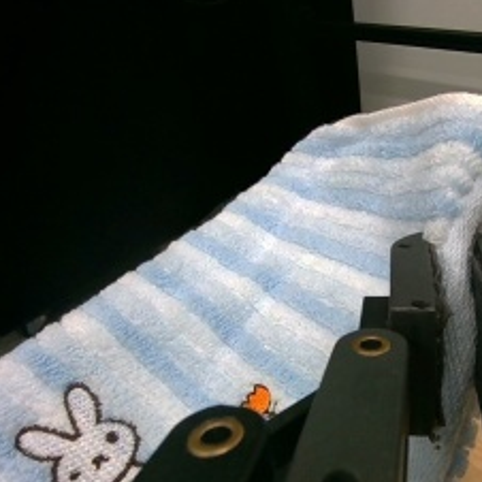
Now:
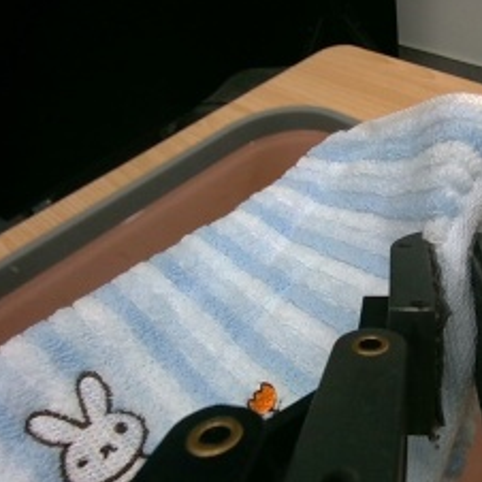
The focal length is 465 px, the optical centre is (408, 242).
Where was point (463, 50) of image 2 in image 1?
hidden
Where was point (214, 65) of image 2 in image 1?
[207, 195]
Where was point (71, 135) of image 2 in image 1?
[75, 259]
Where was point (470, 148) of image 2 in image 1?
moved
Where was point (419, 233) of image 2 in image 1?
moved
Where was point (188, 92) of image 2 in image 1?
[182, 218]
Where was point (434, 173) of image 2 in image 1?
moved
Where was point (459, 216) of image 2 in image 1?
moved
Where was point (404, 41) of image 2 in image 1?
hidden
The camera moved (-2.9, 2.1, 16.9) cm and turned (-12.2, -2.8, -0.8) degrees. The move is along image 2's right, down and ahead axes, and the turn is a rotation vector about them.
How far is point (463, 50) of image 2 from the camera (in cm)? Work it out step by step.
Same point in image 1: hidden, so can't triangulate
Depth: about 143.9 cm
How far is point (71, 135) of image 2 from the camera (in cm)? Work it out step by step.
Same point in image 1: (75, 259)
Lens distortion: small
With the camera's turn undone = (75, 259) rotated by (12.2, 2.8, 0.8) degrees = (104, 156)
Parallax in x = 104 - 71 = 33 px
Pixels from centre = 104 - 408 = -304 px
Depth = (focal length * move right - pixels from centre * move ahead) / parallax = (465 * (-2.9) - (-304) * 16.9) / 33 = (-1348.5 - (-5137.6)) / 33 = 3789.1 / 33 = 114.8 cm
